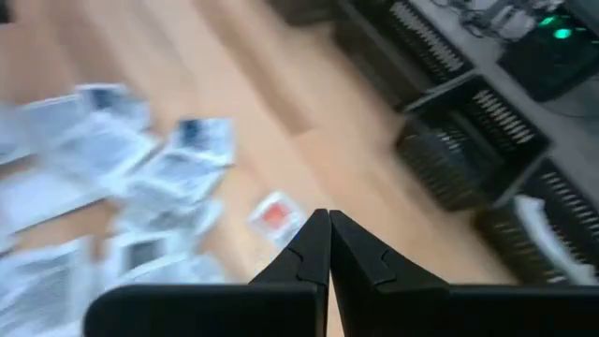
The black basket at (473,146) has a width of 11.2 cm.
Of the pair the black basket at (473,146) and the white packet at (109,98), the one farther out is the black basket.
